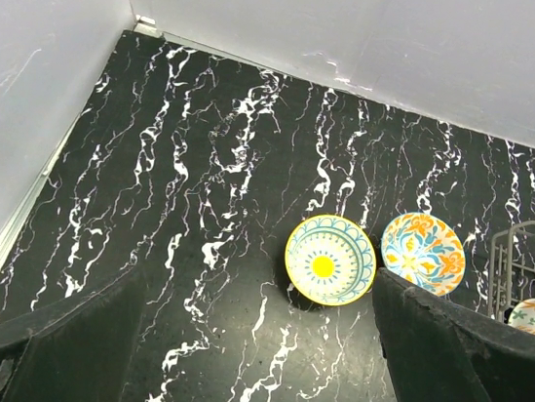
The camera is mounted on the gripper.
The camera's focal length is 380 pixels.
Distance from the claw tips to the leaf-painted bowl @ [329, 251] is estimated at 41.0 centimeters.
